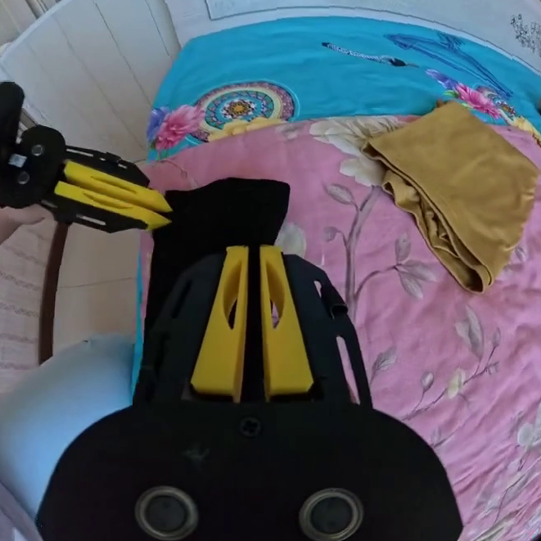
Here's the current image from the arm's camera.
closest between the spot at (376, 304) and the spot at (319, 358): the spot at (319, 358)
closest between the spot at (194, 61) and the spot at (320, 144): the spot at (320, 144)
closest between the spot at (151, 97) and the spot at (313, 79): the spot at (313, 79)
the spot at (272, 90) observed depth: 14 inches
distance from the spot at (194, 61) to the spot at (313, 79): 13 inches
